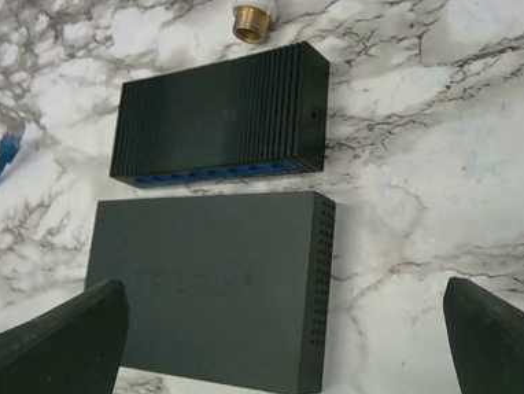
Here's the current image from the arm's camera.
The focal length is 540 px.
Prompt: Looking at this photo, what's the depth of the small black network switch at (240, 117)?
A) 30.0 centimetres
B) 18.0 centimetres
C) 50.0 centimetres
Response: A)

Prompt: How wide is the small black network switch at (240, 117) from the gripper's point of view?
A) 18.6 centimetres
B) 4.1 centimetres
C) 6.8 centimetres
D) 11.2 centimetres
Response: C)

